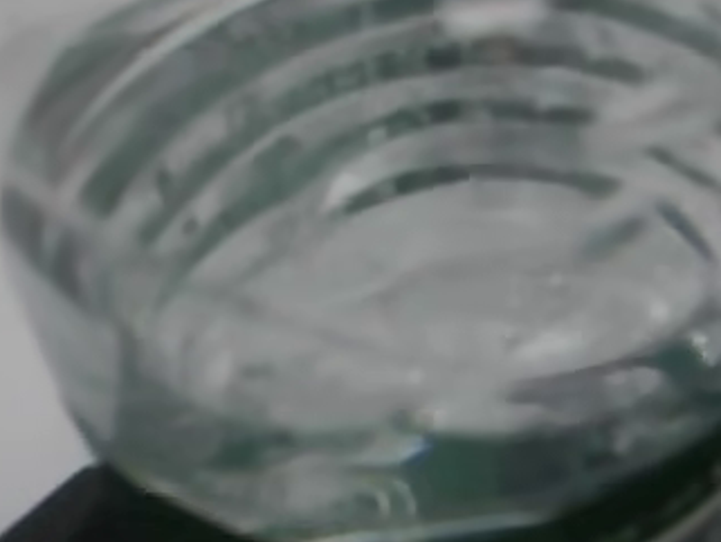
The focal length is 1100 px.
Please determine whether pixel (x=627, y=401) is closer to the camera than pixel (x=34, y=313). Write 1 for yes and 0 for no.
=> 1
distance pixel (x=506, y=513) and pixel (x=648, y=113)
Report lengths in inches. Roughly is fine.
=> 7
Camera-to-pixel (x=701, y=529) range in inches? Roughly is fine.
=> 3
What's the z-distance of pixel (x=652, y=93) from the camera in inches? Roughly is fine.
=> 9
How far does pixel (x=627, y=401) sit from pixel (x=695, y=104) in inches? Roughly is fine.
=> 3
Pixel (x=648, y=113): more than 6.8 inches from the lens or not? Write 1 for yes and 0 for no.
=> 1
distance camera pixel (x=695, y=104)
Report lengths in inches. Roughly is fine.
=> 9
